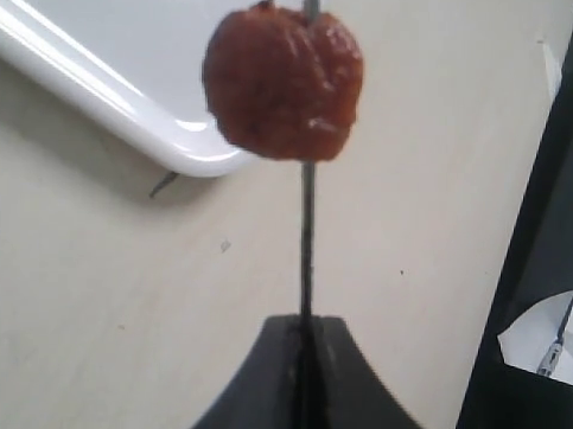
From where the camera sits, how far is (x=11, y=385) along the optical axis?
0.155 m

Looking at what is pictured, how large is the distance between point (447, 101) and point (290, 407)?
253 mm

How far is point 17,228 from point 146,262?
0.128 ft

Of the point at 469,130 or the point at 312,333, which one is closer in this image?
the point at 312,333

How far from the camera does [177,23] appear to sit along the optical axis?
0.616 feet

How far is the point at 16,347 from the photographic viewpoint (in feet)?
0.512

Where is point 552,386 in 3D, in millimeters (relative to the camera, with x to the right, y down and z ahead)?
(164, 107, 361)

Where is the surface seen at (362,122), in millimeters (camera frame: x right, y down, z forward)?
(34, -41, 256)

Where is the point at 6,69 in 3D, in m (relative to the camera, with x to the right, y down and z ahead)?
(-0.073, -0.038, 0.155)

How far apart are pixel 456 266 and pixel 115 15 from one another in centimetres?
21.4

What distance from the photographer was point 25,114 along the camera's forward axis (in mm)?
158

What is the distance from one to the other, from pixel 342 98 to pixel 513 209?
290 mm

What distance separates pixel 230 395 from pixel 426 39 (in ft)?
0.814

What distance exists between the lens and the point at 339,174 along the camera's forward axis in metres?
0.245

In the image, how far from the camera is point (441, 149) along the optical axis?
0.989 feet

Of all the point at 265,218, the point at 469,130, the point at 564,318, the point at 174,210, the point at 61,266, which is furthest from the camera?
the point at 564,318

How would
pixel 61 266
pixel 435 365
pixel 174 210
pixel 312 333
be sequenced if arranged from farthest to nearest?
1. pixel 435 365
2. pixel 174 210
3. pixel 61 266
4. pixel 312 333

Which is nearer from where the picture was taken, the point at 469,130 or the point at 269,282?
the point at 269,282

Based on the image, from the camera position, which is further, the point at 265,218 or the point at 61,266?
the point at 265,218

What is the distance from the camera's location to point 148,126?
0.573 feet

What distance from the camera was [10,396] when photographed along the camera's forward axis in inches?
6.11

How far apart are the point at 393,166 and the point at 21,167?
16.6 centimetres

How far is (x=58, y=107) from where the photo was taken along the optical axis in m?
0.164
